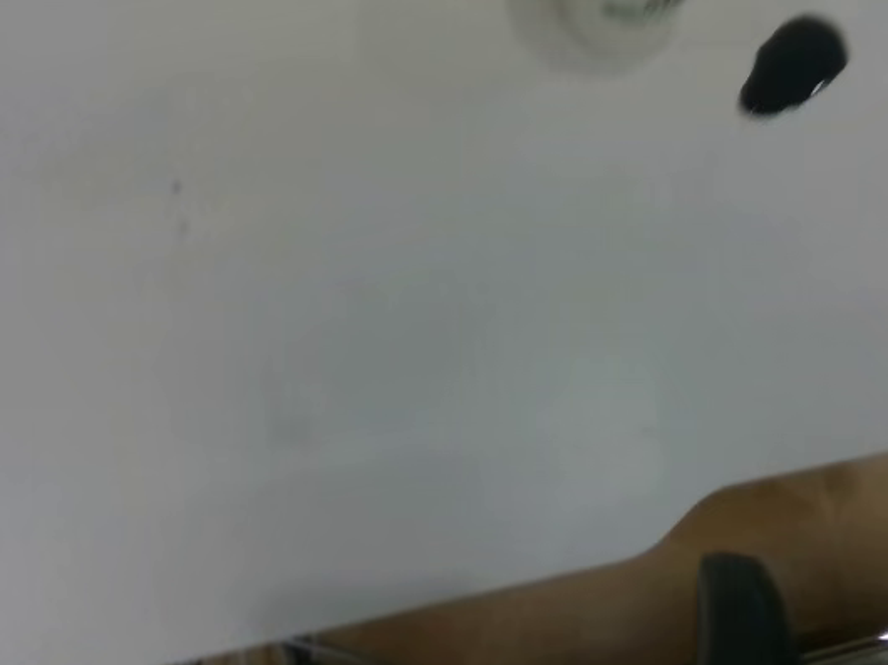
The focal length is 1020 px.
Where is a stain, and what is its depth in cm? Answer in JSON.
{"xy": [798, 62], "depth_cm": 54.6}
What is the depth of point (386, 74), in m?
0.53
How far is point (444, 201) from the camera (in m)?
0.52
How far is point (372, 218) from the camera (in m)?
0.51
